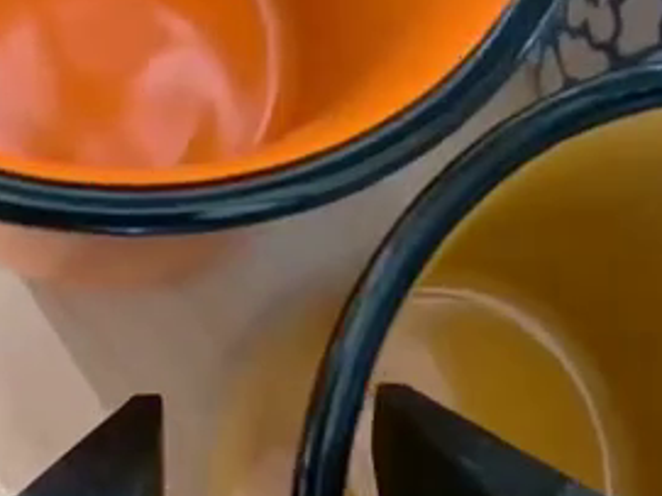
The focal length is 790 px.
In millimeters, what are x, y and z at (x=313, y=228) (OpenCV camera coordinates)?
(-9, -8, 332)

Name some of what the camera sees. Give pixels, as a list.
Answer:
- amber mug (631,353)
- orange mug (64,32)

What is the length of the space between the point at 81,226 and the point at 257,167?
0.73 inches

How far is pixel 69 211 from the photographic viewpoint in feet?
0.239

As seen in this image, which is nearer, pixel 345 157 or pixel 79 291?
pixel 345 157

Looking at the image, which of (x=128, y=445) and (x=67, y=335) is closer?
(x=128, y=445)

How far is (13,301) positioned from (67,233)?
0.231 metres

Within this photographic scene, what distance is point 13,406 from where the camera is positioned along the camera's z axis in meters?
0.280

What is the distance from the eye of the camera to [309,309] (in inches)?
12.77

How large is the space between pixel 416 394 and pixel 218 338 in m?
0.216

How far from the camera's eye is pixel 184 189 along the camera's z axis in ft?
0.250

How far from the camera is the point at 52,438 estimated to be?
0.925 ft

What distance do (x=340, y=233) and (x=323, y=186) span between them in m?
0.255

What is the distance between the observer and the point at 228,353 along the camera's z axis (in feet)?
1.018

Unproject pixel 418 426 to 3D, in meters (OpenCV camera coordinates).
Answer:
(0.010, 0.021, 0.093)

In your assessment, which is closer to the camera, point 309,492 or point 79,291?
point 309,492

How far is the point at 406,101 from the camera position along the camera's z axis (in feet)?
0.285

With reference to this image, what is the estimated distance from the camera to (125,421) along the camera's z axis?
0.297 feet
